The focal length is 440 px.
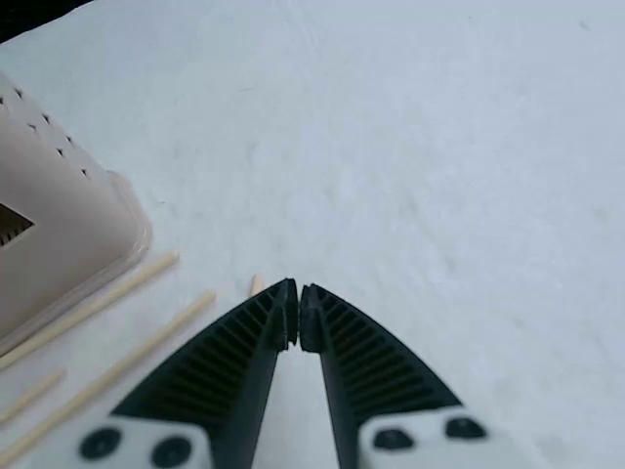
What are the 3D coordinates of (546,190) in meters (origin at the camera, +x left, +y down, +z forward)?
(-0.116, -0.018, 0.216)

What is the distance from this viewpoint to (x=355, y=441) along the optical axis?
7.7 cm

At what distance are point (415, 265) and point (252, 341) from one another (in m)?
0.12

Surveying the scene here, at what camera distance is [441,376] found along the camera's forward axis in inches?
7.48

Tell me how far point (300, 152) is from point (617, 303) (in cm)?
17.1

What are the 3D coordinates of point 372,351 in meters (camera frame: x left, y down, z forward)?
(-0.015, 0.028, 0.102)

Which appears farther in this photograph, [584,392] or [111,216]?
[111,216]

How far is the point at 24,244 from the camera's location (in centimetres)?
19.7

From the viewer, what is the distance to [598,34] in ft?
0.82

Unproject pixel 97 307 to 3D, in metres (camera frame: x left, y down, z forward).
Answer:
(0.113, 0.043, 0.240)

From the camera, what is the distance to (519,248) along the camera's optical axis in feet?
0.68

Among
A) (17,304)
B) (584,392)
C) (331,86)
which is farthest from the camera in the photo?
(331,86)

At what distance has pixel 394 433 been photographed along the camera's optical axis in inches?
3.00

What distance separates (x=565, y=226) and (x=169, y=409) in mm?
194

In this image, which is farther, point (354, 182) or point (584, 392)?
point (354, 182)

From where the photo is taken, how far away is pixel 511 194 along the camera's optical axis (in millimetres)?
219

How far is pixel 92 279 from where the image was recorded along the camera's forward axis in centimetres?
24.2

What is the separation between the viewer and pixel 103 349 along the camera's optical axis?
23.1 centimetres

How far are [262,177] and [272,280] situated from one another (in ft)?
0.21

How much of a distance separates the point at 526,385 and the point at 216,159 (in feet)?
0.66

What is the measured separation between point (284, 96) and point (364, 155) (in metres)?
0.07

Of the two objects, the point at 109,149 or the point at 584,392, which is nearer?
the point at 584,392

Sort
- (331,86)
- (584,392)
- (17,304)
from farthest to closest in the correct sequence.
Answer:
(331,86), (17,304), (584,392)
